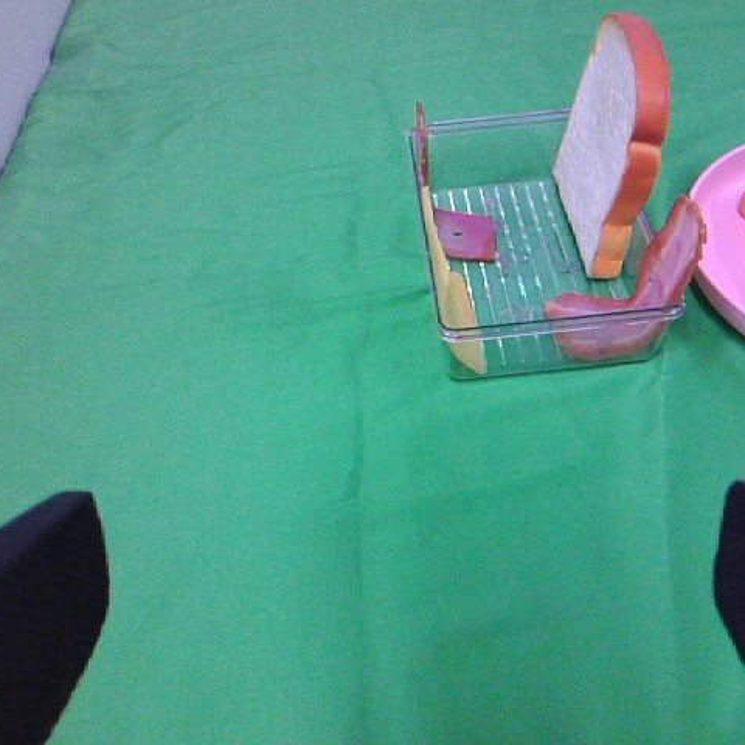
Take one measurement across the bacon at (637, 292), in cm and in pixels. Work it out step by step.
Real size ≈ 9.6 cm
Opposite edges: (566, 350), (706, 237)
Size in pixels = sqrt((706 - 566)^2 + (350 - 237)^2) = 180 px
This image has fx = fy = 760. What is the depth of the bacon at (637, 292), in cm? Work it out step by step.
Depth = focal length * real size / size in pixels = 760 * 9.6 / 180 = 40.5 cm
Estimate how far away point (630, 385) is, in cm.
43.7
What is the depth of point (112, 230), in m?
0.542
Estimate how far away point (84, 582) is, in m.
0.113
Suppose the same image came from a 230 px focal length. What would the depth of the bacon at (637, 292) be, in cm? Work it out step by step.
Depth = focal length * real size / size in pixels = 230 * 9.6 / 180 = 12.3 cm
